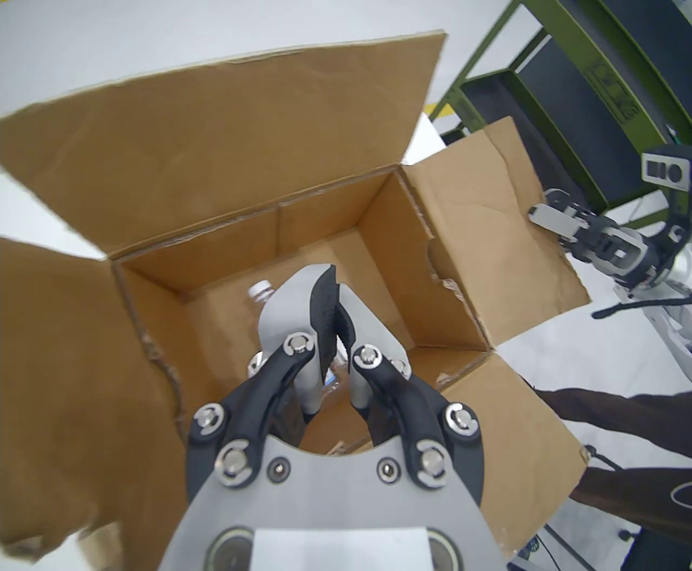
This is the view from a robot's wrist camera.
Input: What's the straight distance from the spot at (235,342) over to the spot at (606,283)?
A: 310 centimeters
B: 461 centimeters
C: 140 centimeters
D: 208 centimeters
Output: D
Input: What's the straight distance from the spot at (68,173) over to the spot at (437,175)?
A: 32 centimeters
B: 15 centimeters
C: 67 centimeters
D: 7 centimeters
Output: A
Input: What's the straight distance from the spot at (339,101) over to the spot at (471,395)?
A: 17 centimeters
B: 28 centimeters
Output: B
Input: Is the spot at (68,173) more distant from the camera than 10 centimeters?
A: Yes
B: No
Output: A
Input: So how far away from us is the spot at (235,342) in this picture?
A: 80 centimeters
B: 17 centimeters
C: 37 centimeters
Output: C
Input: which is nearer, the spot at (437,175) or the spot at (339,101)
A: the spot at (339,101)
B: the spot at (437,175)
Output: A
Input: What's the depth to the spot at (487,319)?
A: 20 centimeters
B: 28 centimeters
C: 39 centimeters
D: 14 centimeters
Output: B
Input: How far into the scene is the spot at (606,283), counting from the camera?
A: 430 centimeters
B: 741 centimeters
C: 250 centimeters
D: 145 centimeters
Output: D
